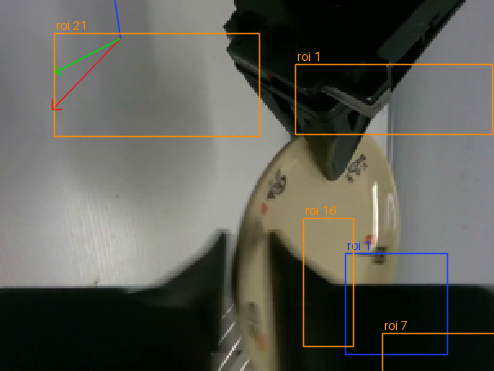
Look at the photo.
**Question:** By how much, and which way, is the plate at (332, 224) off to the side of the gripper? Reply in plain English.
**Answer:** Something like 5.5 cm right.

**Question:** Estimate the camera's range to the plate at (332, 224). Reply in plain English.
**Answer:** It's 19.8 cm away.

